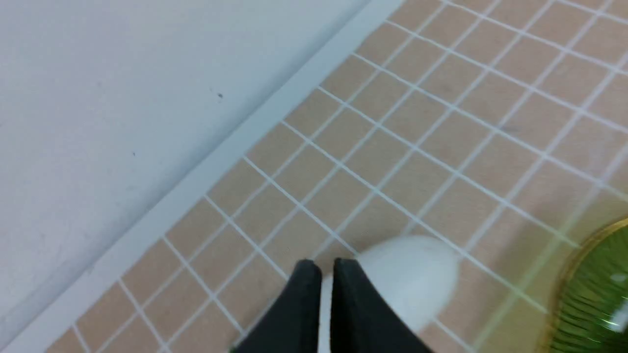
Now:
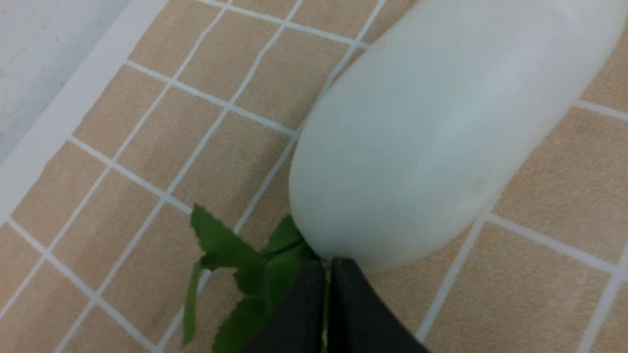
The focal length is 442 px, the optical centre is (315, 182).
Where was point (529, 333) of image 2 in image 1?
out of view
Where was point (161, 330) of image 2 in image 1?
out of view
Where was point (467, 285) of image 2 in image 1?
out of view
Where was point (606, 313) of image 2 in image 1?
out of view
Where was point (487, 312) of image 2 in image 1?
out of view
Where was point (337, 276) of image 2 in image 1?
on the gripper
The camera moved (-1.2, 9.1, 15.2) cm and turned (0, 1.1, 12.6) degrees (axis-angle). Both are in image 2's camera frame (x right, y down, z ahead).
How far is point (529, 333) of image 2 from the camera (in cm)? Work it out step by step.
Same point in image 1: out of view, so can't triangulate
Depth ≈ 13.0 cm
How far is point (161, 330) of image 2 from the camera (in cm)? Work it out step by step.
Same point in image 1: out of view, so can't triangulate
Depth ≈ 17.0 cm
